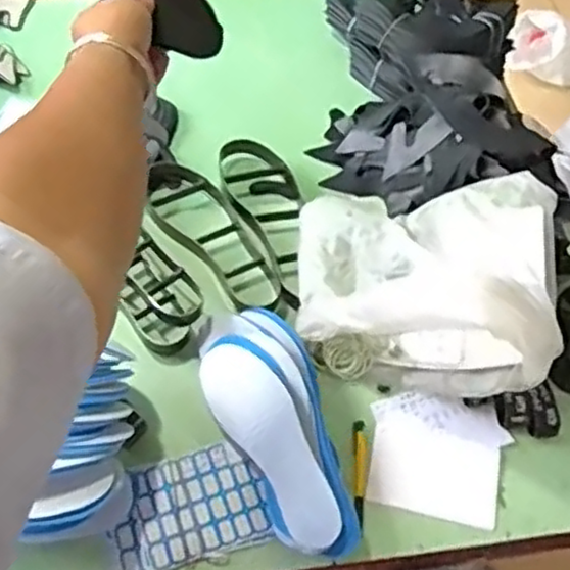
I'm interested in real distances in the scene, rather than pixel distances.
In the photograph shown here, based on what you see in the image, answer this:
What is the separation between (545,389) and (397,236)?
0.268 m

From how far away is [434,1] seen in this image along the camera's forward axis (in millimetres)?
1322

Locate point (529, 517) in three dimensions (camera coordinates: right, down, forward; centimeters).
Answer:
(28.8, 27.4, 84.9)

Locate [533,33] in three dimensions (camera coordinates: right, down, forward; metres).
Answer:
(0.802, -0.813, 2.339)

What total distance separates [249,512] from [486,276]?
0.382m

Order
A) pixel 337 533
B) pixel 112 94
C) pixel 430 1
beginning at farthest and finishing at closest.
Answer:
pixel 430 1 → pixel 337 533 → pixel 112 94

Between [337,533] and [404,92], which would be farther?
[404,92]

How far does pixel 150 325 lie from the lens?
3.096 ft

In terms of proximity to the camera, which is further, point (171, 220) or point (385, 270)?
point (171, 220)

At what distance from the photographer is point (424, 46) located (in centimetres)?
111.9

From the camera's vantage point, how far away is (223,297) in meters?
0.939

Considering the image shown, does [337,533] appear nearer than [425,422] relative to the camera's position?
Yes

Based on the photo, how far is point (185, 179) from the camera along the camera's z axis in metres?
1.088

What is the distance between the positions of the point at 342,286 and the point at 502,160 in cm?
29.1

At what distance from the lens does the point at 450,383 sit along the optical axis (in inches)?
36.23

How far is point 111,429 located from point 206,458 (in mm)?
139

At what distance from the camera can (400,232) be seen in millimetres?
951

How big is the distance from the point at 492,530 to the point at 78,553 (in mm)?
472

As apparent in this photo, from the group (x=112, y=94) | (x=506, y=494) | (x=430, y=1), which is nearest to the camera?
(x=112, y=94)

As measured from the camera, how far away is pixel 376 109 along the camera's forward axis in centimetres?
114.9

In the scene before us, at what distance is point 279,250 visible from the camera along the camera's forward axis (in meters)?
1.036

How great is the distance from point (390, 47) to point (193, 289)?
1.712ft

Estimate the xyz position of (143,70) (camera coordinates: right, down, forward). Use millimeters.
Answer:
(-105, -158, 527)
